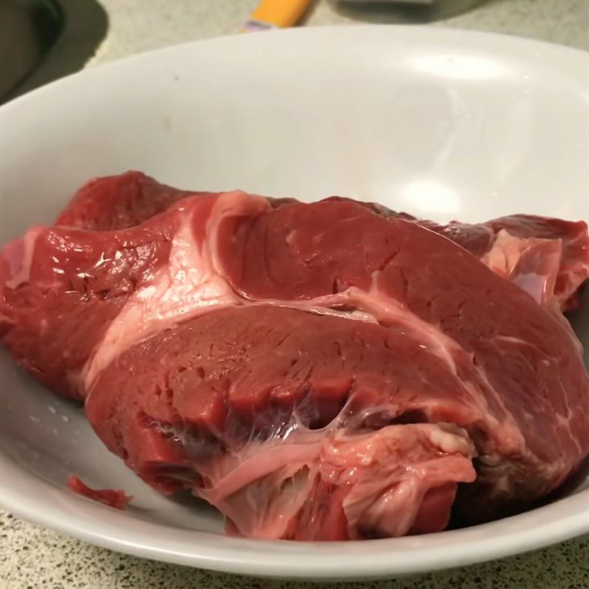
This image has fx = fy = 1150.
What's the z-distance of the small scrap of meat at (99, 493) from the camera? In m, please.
roughly 0.430 metres
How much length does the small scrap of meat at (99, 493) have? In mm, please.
roughly 24 millimetres
